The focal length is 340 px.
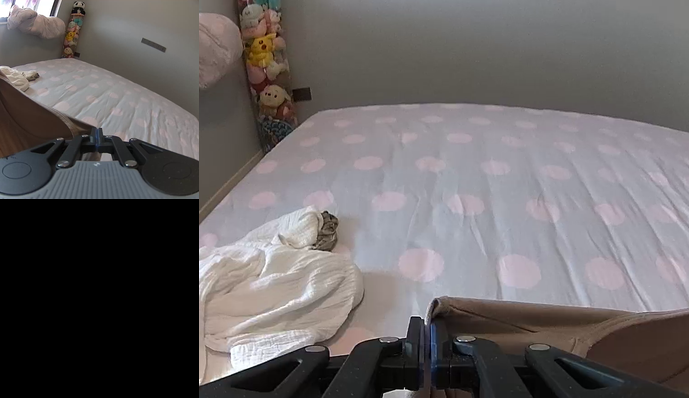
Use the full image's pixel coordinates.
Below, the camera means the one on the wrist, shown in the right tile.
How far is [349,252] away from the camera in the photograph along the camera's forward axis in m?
0.535

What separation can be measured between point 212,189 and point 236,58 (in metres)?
0.716

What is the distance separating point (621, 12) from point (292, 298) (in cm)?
215.8

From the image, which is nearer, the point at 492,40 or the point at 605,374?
the point at 605,374

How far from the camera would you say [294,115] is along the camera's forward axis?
6.492ft

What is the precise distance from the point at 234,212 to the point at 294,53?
5.285 feet

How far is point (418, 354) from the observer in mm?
100

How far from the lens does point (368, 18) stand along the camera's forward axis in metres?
1.746

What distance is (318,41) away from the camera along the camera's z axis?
1814 millimetres

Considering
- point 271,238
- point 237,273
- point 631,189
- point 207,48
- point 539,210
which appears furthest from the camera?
point 207,48

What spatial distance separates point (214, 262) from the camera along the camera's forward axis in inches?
14.96

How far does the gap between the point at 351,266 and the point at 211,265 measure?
0.204 m

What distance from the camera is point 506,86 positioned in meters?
1.902

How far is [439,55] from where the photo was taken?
6.039 ft

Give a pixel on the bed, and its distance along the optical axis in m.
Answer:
(518, 177), 0.750 m

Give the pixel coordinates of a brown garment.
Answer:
(667, 340)

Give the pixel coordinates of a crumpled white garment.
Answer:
[244,295]

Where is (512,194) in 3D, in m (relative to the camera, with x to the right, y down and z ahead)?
(0.142, -0.012, 0.689)

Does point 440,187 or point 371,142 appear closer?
point 440,187

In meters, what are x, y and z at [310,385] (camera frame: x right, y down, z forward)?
(-0.034, 0.047, 0.072)
